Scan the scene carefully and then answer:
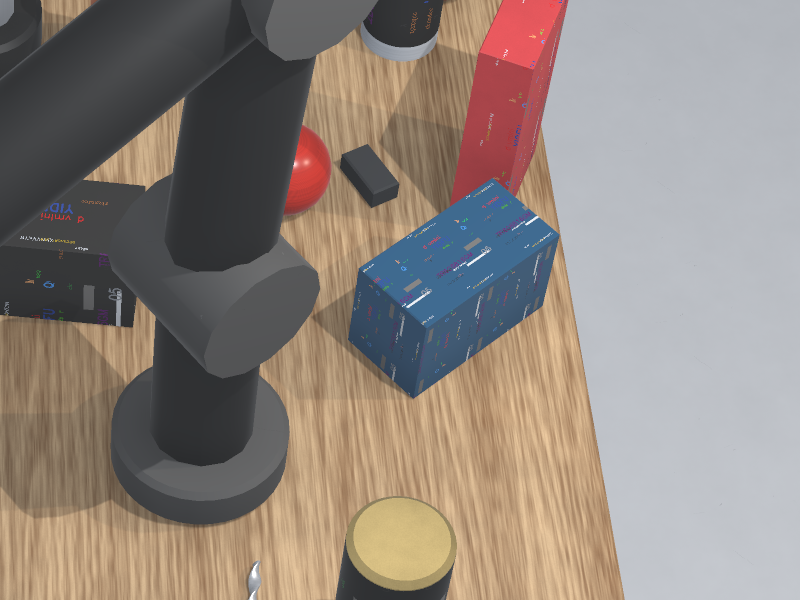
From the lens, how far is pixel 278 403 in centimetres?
172.5

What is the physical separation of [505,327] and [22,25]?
0.41m

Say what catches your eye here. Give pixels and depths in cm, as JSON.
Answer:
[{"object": "box", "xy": [509, 95], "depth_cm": 176.5}]

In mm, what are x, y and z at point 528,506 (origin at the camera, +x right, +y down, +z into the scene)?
(84, 135, 1739)

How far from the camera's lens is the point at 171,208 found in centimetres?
153.1

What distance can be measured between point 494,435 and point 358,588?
0.776 feet

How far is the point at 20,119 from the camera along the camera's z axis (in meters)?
1.34

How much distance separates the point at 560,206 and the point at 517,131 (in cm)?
134.0

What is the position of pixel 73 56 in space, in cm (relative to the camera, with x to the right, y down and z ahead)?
(-16.6, -12.4, 134.9)

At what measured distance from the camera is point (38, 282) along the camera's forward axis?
1759mm

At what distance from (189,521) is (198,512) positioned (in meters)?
0.01

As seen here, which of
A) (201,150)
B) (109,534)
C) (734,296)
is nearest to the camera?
(201,150)

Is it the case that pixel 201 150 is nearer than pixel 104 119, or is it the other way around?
pixel 104 119

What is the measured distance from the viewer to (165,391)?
5.391ft

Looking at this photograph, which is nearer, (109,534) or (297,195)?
(109,534)

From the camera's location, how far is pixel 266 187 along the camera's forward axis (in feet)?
4.90

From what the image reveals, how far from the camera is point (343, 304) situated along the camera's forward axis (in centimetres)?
182.6

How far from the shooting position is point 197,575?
1.68 meters
